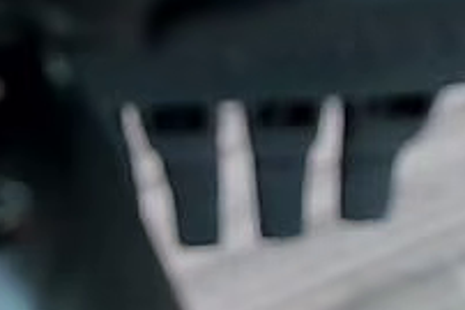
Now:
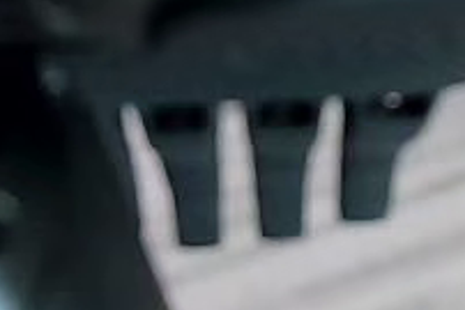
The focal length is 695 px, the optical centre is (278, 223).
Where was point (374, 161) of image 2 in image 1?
on the gripper
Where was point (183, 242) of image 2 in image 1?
on the gripper
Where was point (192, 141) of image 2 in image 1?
on the gripper
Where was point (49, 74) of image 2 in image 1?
on the gripper
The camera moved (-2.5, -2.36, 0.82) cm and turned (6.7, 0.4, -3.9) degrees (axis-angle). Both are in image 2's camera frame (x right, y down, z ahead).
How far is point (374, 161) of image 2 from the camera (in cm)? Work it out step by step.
In image 1: it moves with the camera, so can't triangulate
Depth by eye ~ 12.7 cm
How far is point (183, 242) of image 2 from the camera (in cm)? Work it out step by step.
In image 1: it moves with the camera, so can't triangulate
Depth by eye ~ 13.7 cm
